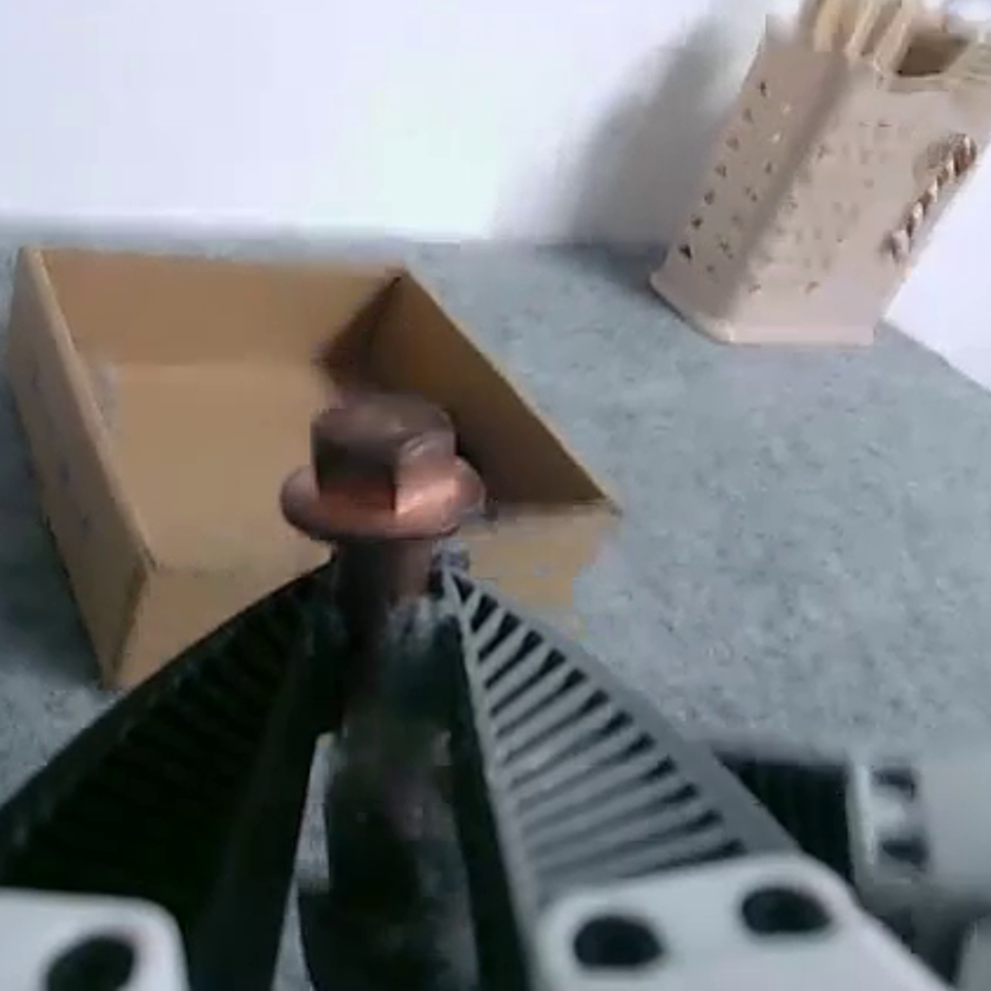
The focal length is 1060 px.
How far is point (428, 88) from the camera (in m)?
0.522
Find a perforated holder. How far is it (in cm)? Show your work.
Pixel: (834, 158)
Opposite edges: (728, 116), (933, 227)
Size in pixels = sqrt((933 - 728)**2 + (227 - 116)**2) = 233 px
Physical size ~ 12.7 cm
Distance from the camera = focal length * physical size / size in pixels = 1060 * 12.7 / 233 = 57.8 cm
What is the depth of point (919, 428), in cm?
57.4
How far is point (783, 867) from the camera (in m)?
0.075
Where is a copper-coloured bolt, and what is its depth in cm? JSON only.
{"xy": [381, 484], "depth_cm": 10.7}
